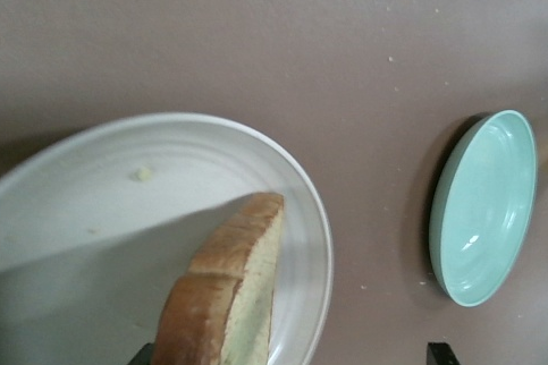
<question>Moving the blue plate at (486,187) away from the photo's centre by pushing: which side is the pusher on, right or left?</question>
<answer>left</answer>
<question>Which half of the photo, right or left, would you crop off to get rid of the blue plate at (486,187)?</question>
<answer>right</answer>
